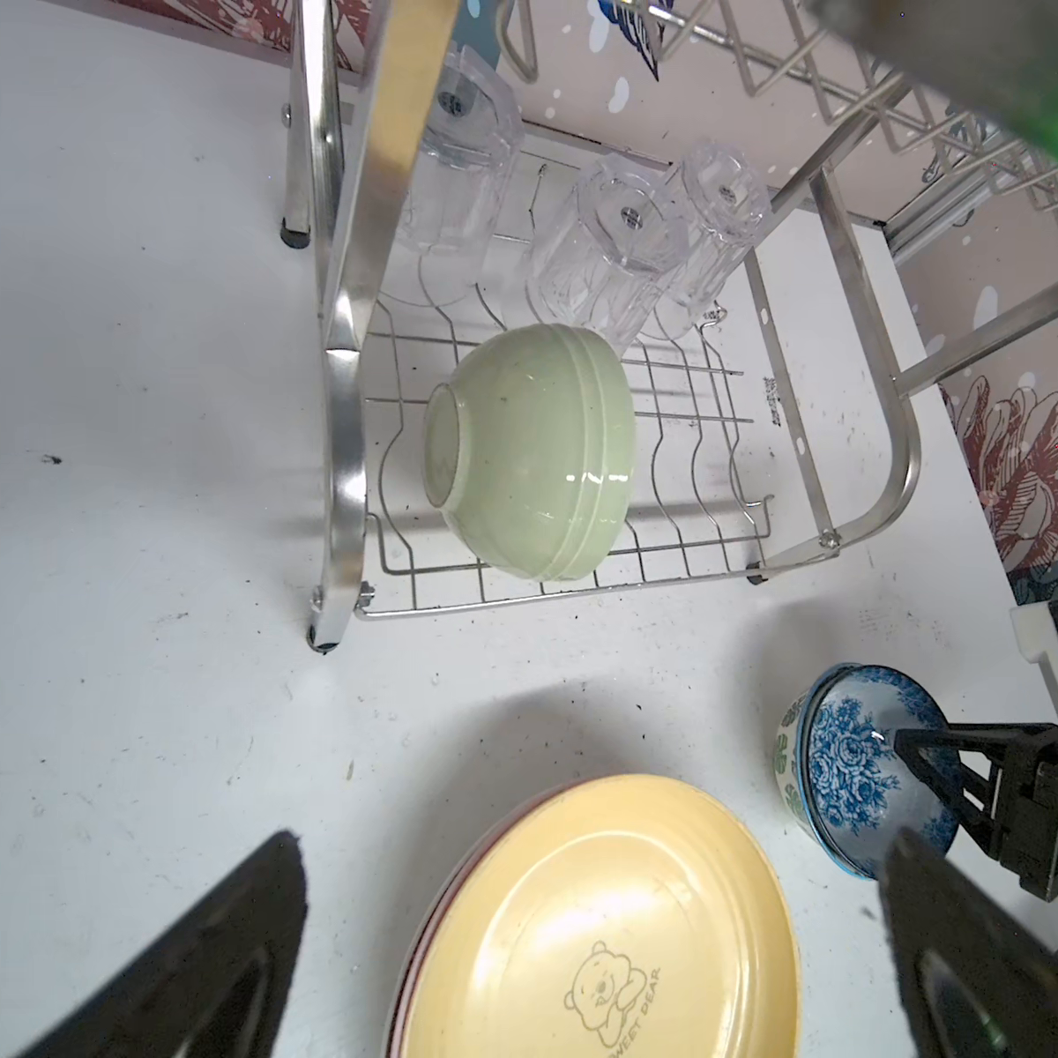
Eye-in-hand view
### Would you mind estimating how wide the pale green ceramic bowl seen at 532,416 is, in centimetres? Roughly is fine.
9

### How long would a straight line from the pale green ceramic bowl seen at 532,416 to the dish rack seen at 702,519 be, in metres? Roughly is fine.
0.25

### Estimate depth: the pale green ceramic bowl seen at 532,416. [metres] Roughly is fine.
0.23

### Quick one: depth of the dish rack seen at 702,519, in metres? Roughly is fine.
0.46

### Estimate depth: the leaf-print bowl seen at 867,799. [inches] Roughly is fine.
16

